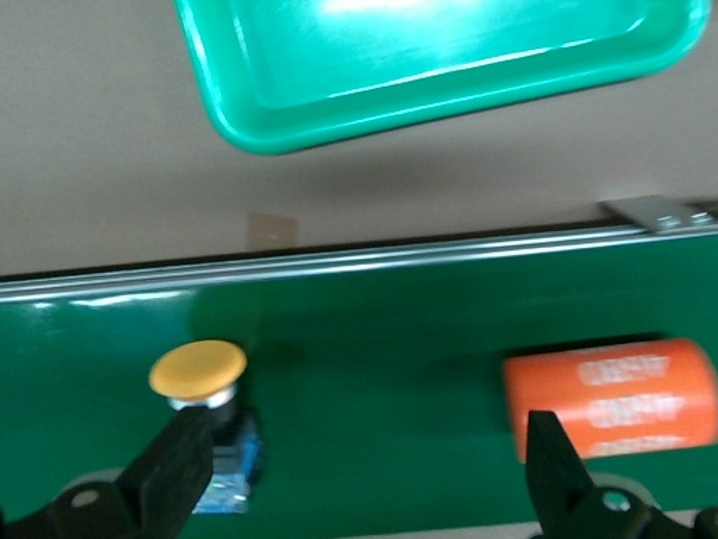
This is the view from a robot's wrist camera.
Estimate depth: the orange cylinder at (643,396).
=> ~23.0 cm
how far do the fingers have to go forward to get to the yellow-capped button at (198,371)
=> ~6.4 cm
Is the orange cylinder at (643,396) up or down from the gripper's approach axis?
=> down
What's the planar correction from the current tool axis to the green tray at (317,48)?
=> left: 3.7 cm, up: 14.0 cm
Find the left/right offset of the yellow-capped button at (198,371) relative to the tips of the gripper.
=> left: 7.8 cm
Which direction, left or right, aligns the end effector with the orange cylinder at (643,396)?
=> right
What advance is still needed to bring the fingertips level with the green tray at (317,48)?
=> ~14.0 cm
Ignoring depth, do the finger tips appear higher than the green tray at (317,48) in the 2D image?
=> no
